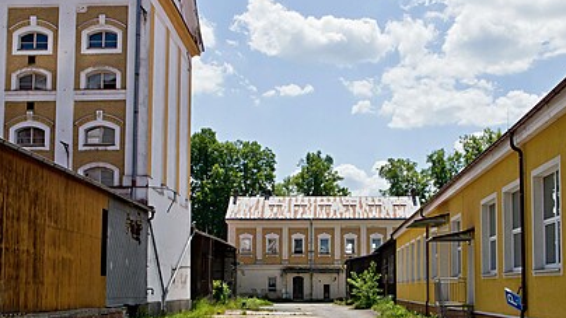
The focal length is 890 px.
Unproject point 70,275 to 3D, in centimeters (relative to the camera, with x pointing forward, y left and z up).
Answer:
(1919, 456, -250)

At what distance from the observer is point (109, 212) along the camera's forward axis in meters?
23.2

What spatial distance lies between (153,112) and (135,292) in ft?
27.0

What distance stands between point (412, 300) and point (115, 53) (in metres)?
14.1

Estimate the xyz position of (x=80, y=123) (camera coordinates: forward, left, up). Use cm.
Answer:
(3193, 722, 125)

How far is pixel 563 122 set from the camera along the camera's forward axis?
1338 centimetres

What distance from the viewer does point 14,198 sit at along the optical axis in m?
15.4

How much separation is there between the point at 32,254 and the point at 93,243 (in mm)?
4849

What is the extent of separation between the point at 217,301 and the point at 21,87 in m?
17.5

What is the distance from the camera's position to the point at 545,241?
14.8 metres

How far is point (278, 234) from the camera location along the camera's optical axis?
7210 cm

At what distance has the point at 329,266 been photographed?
71.6 metres

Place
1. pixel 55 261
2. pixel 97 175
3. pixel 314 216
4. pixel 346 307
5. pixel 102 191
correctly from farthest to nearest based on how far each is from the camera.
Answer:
pixel 314 216
pixel 346 307
pixel 97 175
pixel 102 191
pixel 55 261

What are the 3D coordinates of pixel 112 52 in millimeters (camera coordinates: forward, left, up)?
(31804, 6048, 3783)

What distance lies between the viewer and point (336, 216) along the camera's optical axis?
2866 inches

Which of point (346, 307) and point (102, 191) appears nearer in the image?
point (102, 191)

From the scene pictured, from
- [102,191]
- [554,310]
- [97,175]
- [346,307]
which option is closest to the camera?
[554,310]

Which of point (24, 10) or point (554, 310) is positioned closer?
point (554, 310)

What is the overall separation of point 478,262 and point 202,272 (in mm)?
23769

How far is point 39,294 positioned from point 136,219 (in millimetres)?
10344

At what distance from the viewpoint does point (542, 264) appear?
48.7ft

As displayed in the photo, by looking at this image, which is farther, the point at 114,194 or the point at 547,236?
the point at 114,194

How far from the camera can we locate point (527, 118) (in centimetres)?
1503
